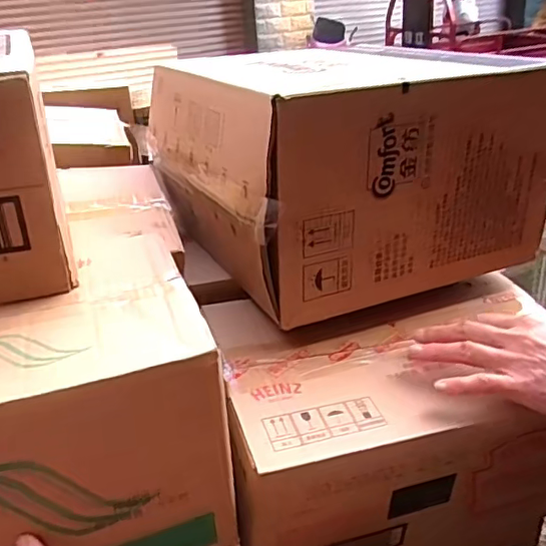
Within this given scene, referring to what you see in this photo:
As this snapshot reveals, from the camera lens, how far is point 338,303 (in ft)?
1.825

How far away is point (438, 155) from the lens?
1.764 feet

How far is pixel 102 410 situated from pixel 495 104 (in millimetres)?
449

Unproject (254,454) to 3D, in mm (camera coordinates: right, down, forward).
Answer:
(-14, 141, 445)

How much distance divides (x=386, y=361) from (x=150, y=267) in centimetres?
24.0

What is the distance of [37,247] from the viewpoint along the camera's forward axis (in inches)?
16.65

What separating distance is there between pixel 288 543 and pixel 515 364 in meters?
0.245

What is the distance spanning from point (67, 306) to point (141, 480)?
14.1cm

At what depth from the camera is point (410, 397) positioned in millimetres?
505

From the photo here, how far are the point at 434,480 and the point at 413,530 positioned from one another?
0.061 metres

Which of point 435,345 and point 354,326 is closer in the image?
point 435,345

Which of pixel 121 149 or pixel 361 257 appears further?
pixel 121 149

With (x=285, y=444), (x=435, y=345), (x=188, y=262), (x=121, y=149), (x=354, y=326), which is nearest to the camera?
(x=285, y=444)

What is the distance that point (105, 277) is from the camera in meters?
0.468

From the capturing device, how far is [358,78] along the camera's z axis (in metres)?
0.568

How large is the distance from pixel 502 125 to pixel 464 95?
62mm

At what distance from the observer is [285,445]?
45.7 centimetres

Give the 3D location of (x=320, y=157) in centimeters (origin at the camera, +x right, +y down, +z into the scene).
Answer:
(4.0, -9.9, 48.4)

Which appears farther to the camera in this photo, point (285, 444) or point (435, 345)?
point (435, 345)

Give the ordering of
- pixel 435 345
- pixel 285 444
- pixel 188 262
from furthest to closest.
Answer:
pixel 188 262
pixel 435 345
pixel 285 444

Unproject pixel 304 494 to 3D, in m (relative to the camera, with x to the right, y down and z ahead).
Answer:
(0.025, 0.176, 0.457)

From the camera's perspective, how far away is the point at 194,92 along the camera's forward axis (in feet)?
1.985

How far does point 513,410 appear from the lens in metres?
0.488
